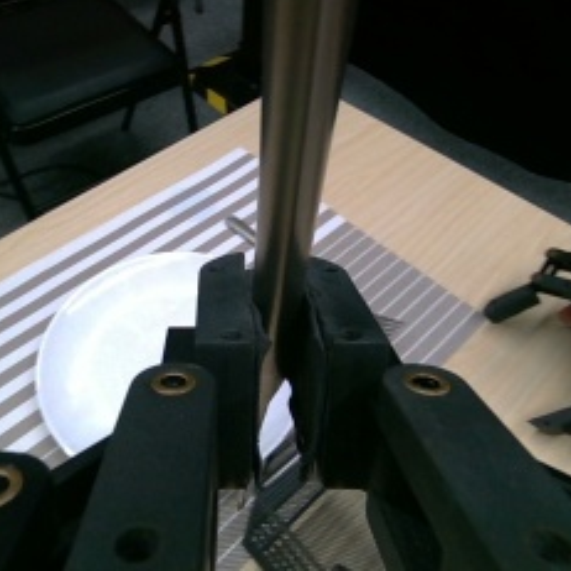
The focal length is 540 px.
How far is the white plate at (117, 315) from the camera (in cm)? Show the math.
True size ≈ 17.0 cm
Edges: (45, 420), (176, 252)
Size in the image = √((176 − 45)² + (420 − 252)²) = 213 px
Depth = focal length × true size ÷ size in the image = 540 × 17.0 ÷ 213 = 43.1 cm
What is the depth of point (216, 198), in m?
0.530
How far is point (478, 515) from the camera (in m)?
0.051
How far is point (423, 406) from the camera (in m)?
0.067
